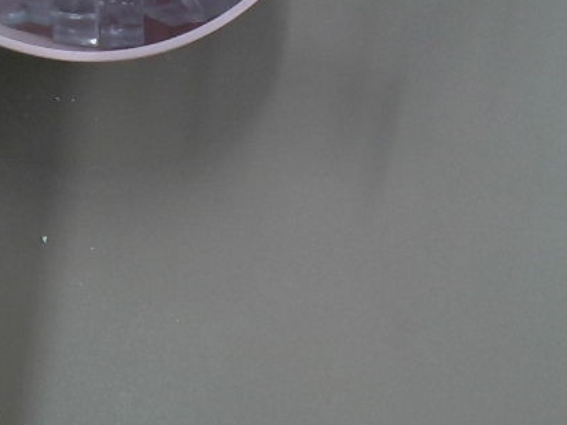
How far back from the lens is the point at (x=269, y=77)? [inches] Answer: 13.5 inches
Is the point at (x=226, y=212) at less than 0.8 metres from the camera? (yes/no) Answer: yes
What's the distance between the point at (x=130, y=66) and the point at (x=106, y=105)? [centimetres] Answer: 2.3 centimetres
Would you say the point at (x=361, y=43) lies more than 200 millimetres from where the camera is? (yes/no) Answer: yes
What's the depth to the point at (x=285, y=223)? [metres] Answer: 0.346 metres
